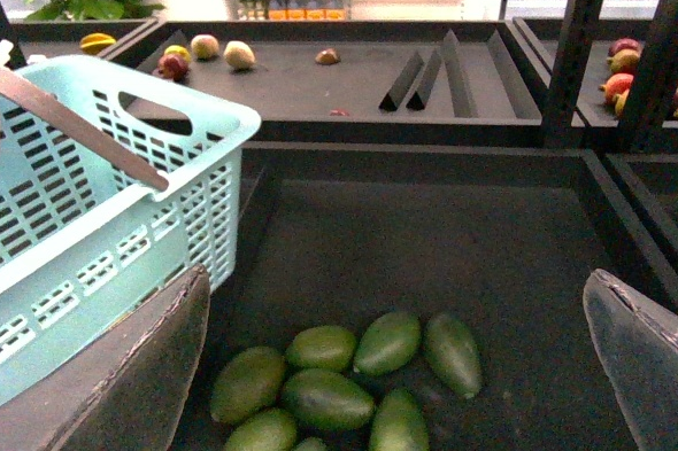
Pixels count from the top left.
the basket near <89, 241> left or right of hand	Left
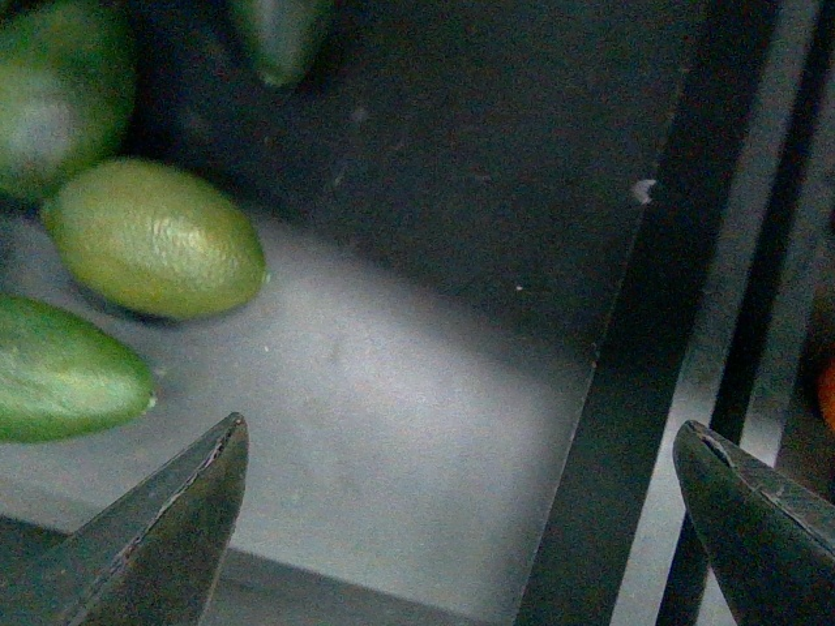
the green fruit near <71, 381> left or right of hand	Left
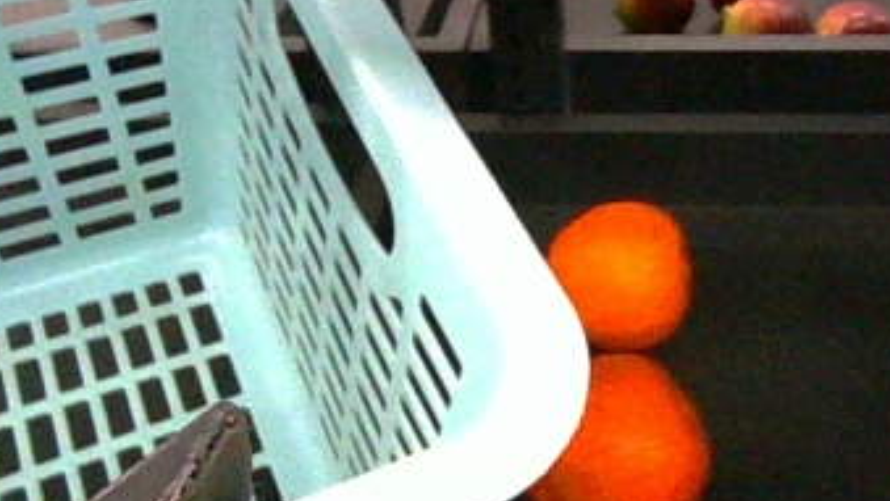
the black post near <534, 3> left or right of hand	Left
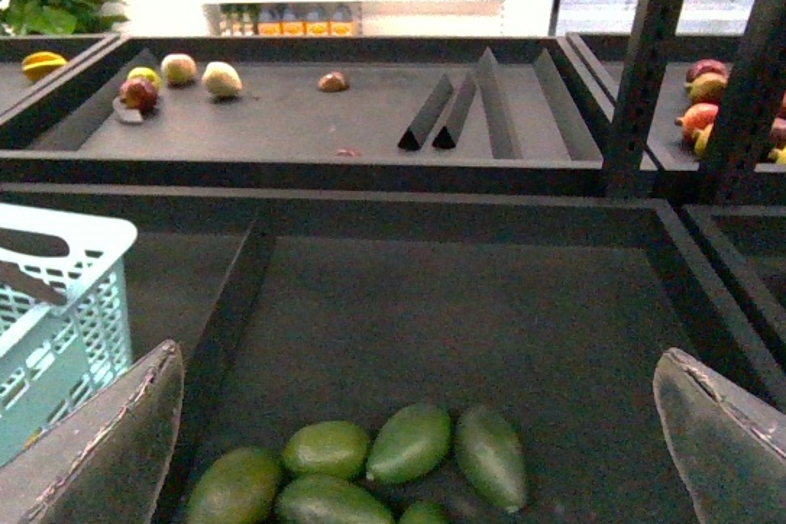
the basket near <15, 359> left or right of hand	Left
